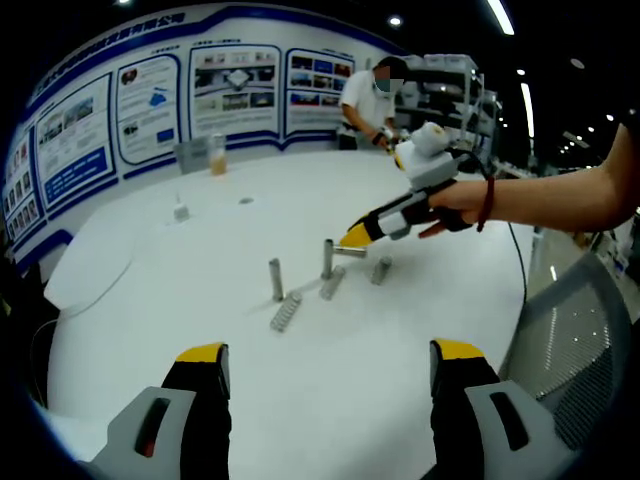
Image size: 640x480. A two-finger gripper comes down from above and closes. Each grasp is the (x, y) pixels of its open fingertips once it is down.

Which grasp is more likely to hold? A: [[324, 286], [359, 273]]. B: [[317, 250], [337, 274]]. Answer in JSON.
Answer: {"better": "B", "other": "misses"}

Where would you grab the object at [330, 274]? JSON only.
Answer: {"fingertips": [[310, 258], [345, 263]]}

